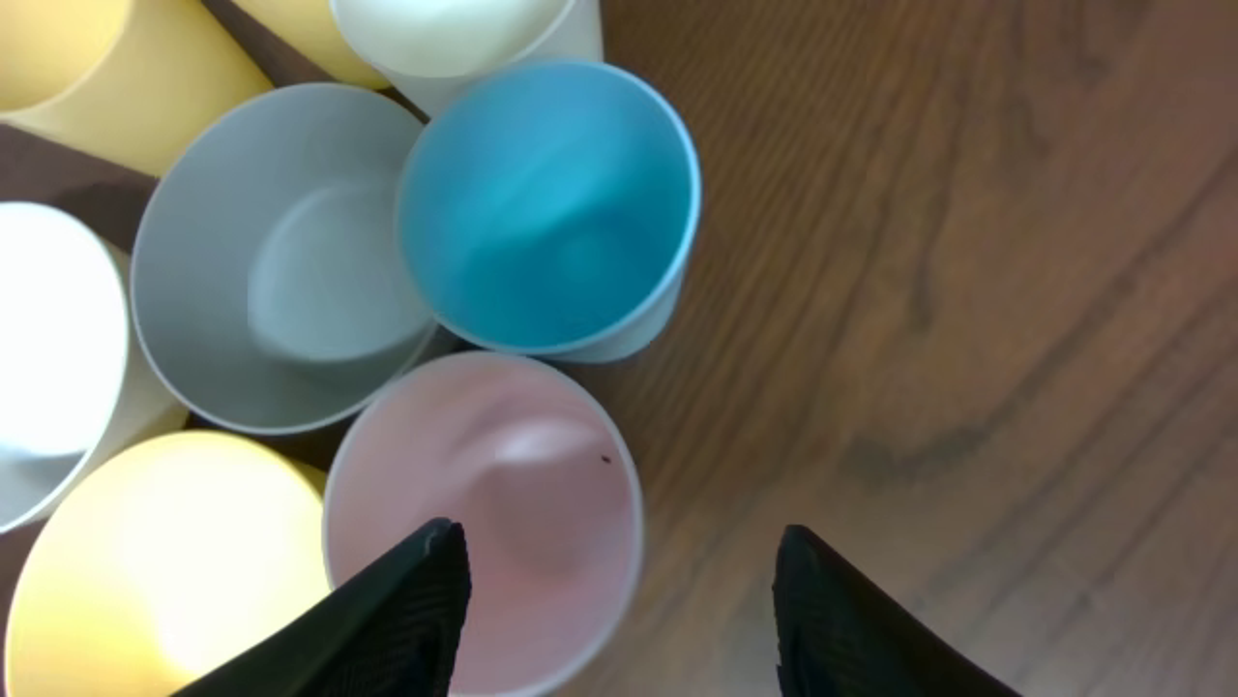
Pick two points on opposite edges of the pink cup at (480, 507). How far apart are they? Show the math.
Real size ≈ 7.5 cm
Edge pixels: (370, 408), (614, 628)
Apparent size = sqrt((614 - 370)^2 + (628 - 408)^2) = 329 px
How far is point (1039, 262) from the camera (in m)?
0.209
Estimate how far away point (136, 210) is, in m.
0.273
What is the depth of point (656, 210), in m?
0.210
